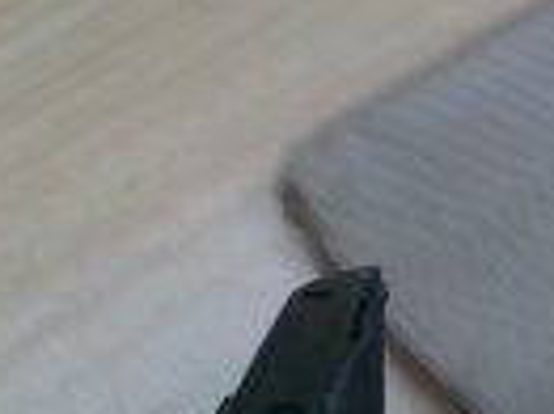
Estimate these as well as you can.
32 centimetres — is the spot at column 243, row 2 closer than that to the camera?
yes
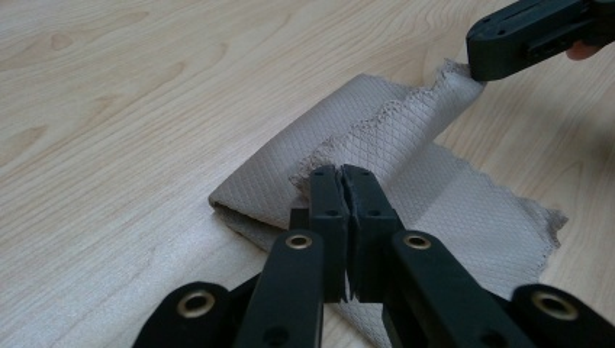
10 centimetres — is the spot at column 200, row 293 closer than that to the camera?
yes
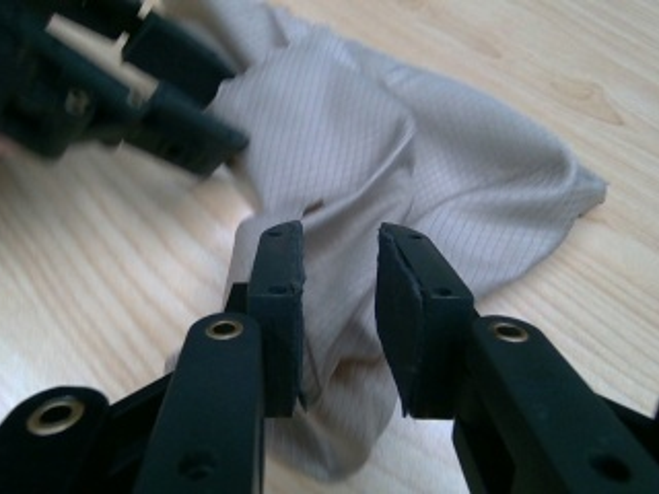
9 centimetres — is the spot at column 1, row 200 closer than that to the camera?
no
